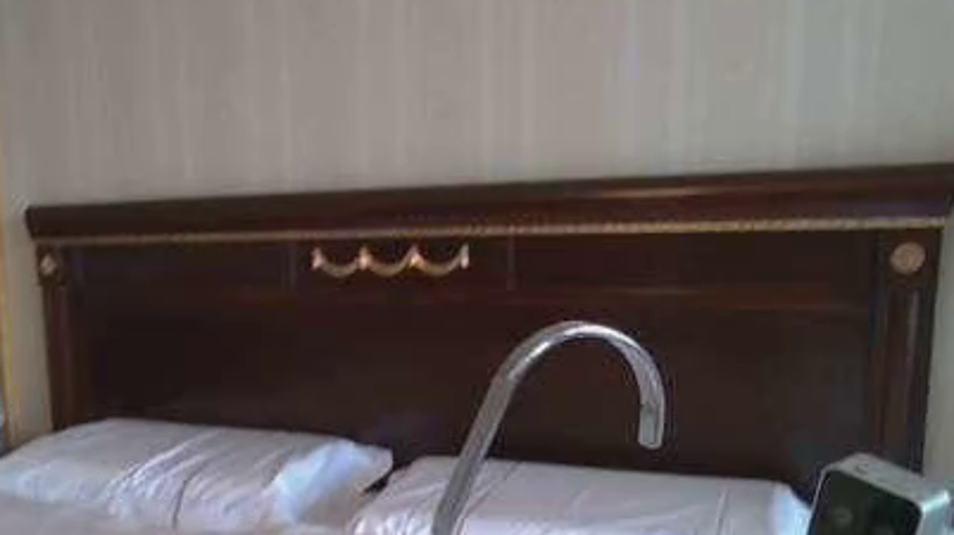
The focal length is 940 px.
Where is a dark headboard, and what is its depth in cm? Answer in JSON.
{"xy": [776, 291], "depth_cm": 158.2}
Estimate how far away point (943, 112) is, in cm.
147.4
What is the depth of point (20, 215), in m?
2.409
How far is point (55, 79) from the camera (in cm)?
228.1
